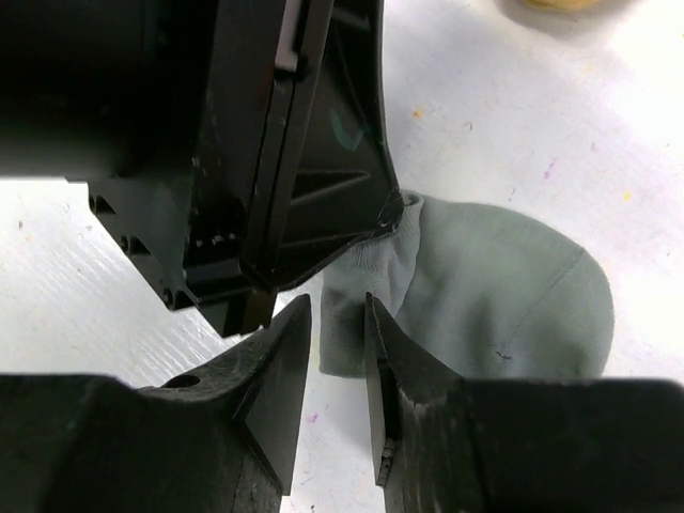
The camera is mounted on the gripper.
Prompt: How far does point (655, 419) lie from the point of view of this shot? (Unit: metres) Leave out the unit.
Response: 0.032

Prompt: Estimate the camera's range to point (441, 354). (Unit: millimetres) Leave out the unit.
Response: 165

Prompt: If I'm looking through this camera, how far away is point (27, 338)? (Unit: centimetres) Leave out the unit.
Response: 19.1

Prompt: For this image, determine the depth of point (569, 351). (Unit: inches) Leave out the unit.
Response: 5.9

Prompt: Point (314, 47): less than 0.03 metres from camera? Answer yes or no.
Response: no

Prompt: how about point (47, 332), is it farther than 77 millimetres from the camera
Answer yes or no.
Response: yes

